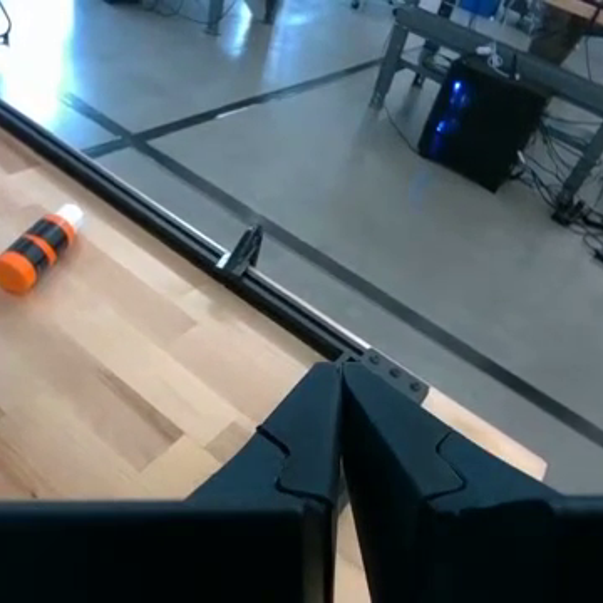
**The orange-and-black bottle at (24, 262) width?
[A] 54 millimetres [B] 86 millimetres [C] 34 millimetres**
C

